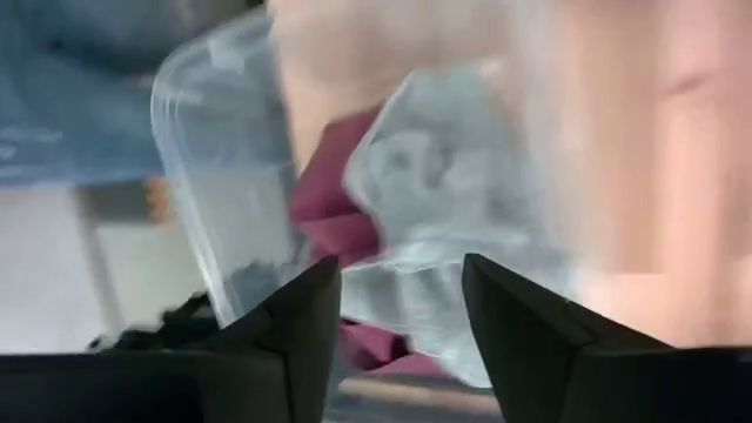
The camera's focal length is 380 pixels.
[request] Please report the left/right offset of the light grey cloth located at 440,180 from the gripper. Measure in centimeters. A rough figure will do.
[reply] right: 3
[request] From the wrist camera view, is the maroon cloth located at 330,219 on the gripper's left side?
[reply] Yep.
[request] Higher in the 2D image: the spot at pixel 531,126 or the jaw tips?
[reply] The spot at pixel 531,126.
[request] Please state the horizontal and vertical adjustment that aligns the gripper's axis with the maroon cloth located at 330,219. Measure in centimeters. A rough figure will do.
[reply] left: 4 and down: 5
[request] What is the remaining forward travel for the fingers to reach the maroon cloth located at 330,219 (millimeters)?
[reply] 155
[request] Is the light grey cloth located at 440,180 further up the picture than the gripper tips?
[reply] Yep.
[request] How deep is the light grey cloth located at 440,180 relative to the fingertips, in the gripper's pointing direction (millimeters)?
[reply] 146
